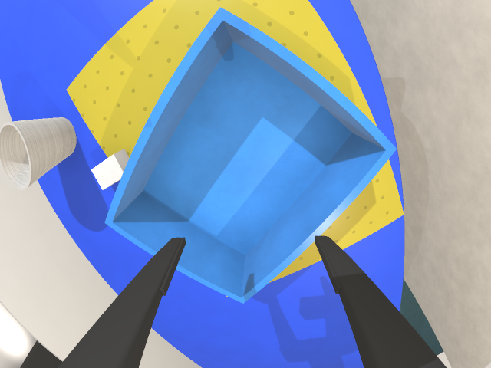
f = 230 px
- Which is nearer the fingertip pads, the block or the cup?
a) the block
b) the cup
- a
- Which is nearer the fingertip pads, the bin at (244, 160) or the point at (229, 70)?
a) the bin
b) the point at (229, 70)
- a
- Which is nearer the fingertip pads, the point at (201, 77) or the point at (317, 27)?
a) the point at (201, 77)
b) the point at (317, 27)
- a
